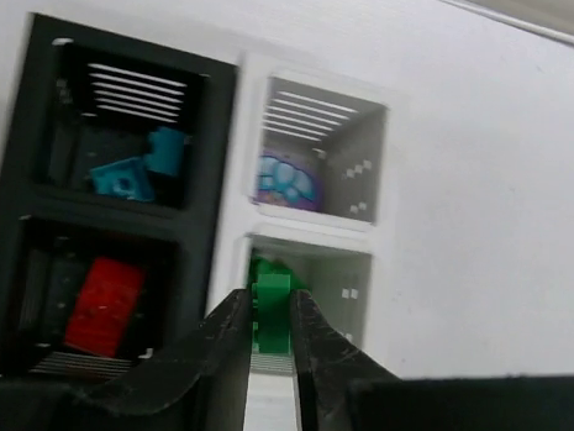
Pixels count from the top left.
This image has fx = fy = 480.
> Depth of the point at (374, 274) from the viewer?
[A] 5.9 in [B] 1.7 in [C] 11.0 in [D] 3.2 in
[C] 11.0 in
> The point at (243, 158): more than 6 in from the lens or not?
[A] Yes [B] No
[A] Yes
> The point at (332, 68) — depth?
[A] 11.7 in [B] 7.9 in [C] 17.3 in
[C] 17.3 in
> Distance from the point at (332, 68) to the point at (19, 33)?
[A] 9.9 in [B] 4.9 in
[A] 9.9 in
> please estimate depth for the point at (19, 33)
[A] 20.7 in [B] 14.4 in [C] 7.0 in [D] 10.0 in
[B] 14.4 in
> Need to know the nearer one: the point at (184, 352) or the point at (225, 316).
[A] the point at (225, 316) [B] the point at (184, 352)
[B] the point at (184, 352)
